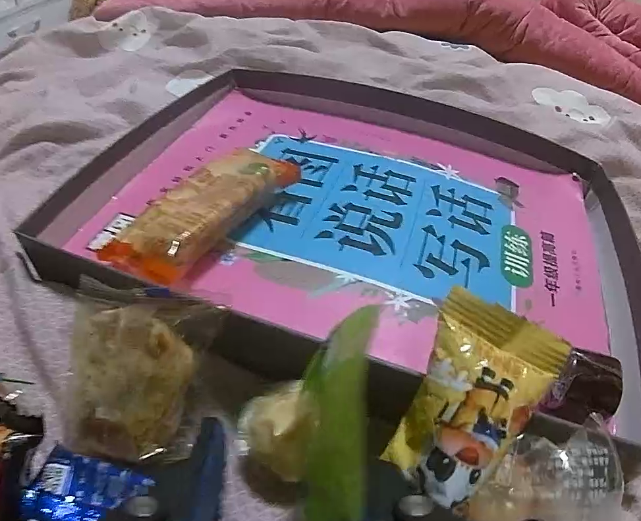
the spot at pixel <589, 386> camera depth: 12.2 centimeters
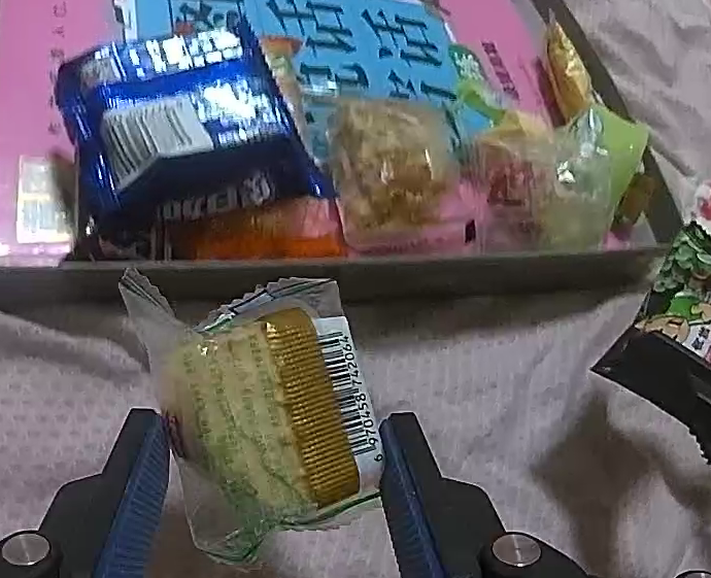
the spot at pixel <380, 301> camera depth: 22.5 centimeters
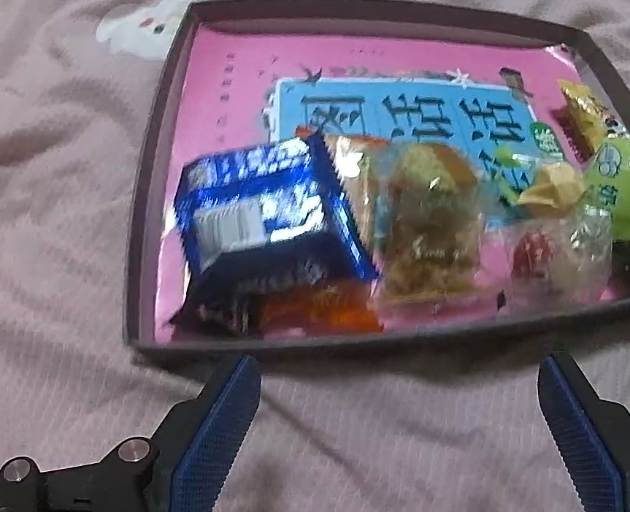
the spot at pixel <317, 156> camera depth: 17.9 centimeters
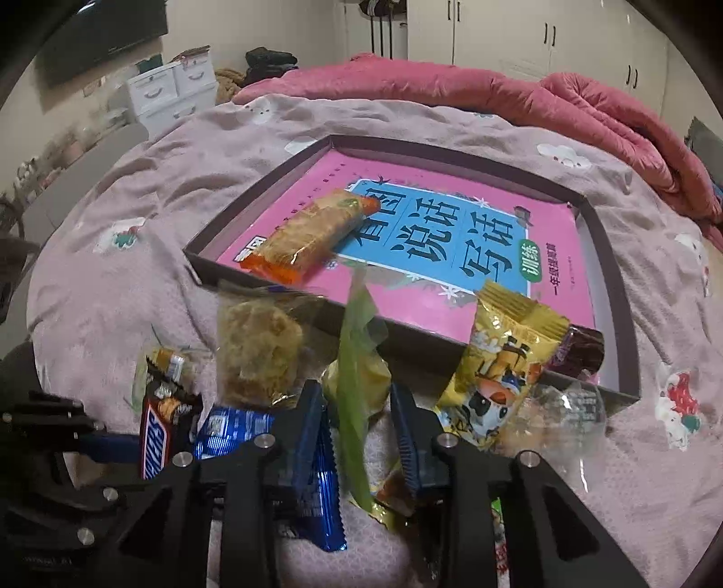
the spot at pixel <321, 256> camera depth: 18.0 centimeters
